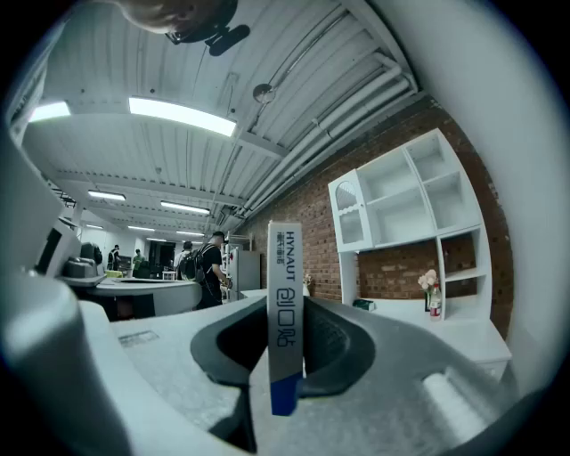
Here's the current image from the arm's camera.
Where in the image do you see the slim white-and-blue box, and how far from the camera (in centimeters)? Write 'N/A' for anything that's not in the picture. Answer: (286,294), 8.7 cm
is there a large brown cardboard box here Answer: no
